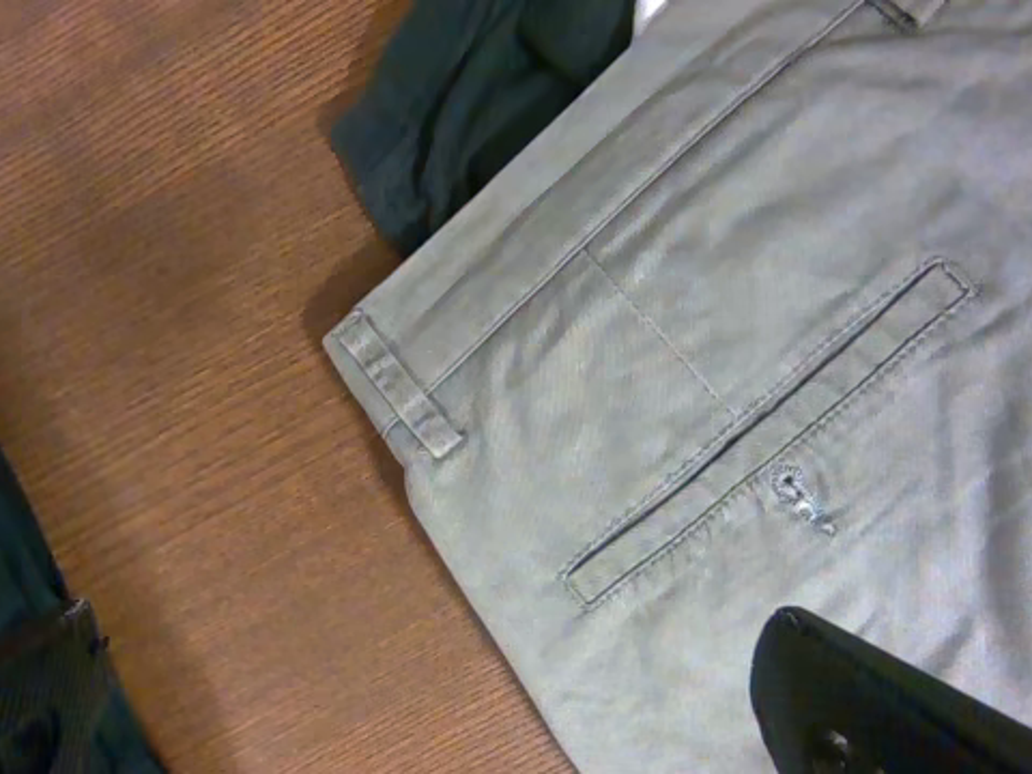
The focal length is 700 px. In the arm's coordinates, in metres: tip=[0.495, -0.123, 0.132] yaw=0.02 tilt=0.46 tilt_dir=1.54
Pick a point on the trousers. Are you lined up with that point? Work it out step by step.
Trousers: pixel (732, 366)
Where the gripper would land: (419, 508)
Offset right in the picture: about 0.091 m
Offset up in the picture: about 0.043 m
Picture right, in the arm's axes = (cos(yaw), sin(yaw)) = (cos(0.02), sin(0.02)) = (1.000, 0.020)
Picture up, in the arm's axes = (-sin(yaw), cos(yaw)) = (-0.020, 1.000)
Move = offset right * picture right + offset up * picture up = 0.091 * (1.000, 0.020) + 0.043 * (-0.020, 1.000) = (0.090, 0.045) m
Target = tip + move = (0.495, -0.123) + (0.090, 0.045) = (0.585, -0.078) m
Length of the move = sqrt(0.090^2 + 0.045^2) = 0.101 m
Lined up (within 0.02 m)? 0.101 >= 0.02, so no
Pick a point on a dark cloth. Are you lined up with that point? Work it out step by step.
Dark cloth: pixel (489, 63)
Where the gripper would land: (419, 508)
Offset right in the picture: about 0.022 m
Offset up in the picture: about 0.142 m
Picture right, in the arm's axes = (cos(yaw), sin(yaw)) = (cos(0.02), sin(0.02)) = (1.000, 0.020)
Picture up, in the arm's axes = (-sin(yaw), cos(yaw)) = (-0.020, 1.000)
Move = offset right * picture right + offset up * picture up = 0.022 * (1.000, 0.020) + 0.142 * (-0.020, 1.000) = (0.019, 0.142) m
Target = tip + move = (0.495, -0.123) + (0.019, 0.142) = (0.514, 0.019) m
Length of the move = sqrt(0.019^2 + 0.142^2) = 0.143 m
Lined up (within 0.02 m)? 0.143 >= 0.02, so no
